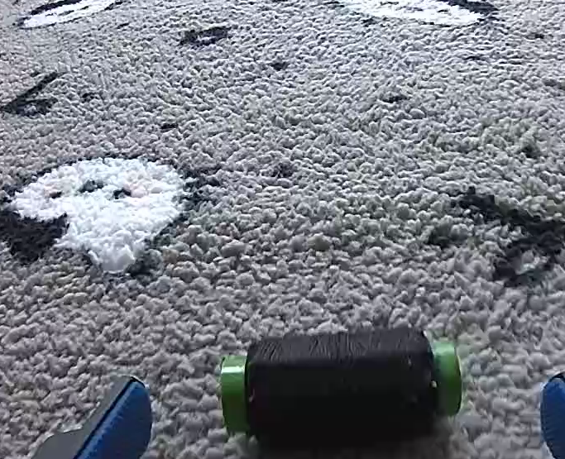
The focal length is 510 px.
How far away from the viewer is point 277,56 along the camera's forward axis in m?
0.25

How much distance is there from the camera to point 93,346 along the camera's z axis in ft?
0.47

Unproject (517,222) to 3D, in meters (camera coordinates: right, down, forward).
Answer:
(0.080, -0.003, 0.162)

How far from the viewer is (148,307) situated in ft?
0.50

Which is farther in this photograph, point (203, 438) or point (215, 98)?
point (215, 98)

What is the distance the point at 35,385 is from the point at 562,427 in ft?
0.46

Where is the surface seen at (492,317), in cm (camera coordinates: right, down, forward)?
(6.0, 2.5, 13.7)

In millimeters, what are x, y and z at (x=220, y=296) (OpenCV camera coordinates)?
(-19, 20, 153)

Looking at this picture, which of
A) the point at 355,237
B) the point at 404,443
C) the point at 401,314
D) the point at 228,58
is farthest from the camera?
the point at 228,58

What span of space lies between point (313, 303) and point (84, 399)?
0.239 ft

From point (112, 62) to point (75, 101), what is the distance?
0.04 m

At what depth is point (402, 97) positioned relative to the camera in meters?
0.22

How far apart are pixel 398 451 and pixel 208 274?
0.257 ft

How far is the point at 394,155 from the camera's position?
18.9cm

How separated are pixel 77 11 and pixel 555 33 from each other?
0.34 m

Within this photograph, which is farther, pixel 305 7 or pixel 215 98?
pixel 305 7

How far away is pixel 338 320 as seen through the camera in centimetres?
14.2

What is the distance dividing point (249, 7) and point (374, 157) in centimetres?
16.8

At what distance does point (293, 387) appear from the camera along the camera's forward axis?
105mm

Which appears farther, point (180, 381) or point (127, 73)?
point (127, 73)

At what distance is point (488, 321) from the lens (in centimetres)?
13.7

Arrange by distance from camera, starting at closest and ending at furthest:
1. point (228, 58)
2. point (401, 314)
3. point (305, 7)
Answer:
point (401, 314) < point (228, 58) < point (305, 7)

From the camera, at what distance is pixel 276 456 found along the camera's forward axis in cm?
11.7
